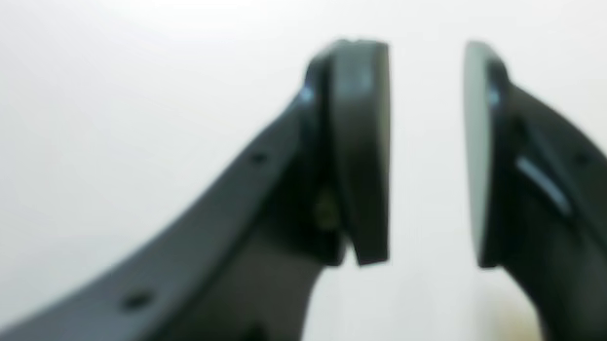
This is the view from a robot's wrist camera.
Distance of pixel (401,305) from the lens?
A) 17.6 centimetres
B) 8.7 centimetres
C) 12.4 centimetres
A) 17.6 centimetres
What's the distance to pixel (454,86) from the camera position?
A) 17.5 centimetres
B) 10.1 centimetres
A) 17.5 centimetres
How far away from the viewer does pixel (406,254) sit?
A) 17.6 centimetres
B) 31.9 centimetres
A) 17.6 centimetres
Estimate the camera's range to pixel (4,92).
A) 50.3 centimetres
B) 31.0 centimetres
C) 19.1 centimetres
D) 11.8 centimetres
C) 19.1 centimetres
Please verify whether the lens is less than 33 centimetres from pixel (190,43).
A) No
B) Yes
B) Yes
Give me the range from the camera to pixel (4,112).
A) 36.3 centimetres
B) 19.1 centimetres
B) 19.1 centimetres
Can you tell how far pixel (470,15) is from the camera?
A) 17.6 centimetres
B) 9.6 centimetres
C) 5.2 centimetres
A) 17.6 centimetres
If you measured straight from pixel (190,43) to pixel (406,254) with a ruler, what would you get?
A) 5.5 centimetres
B) 10.0 centimetres
B) 10.0 centimetres
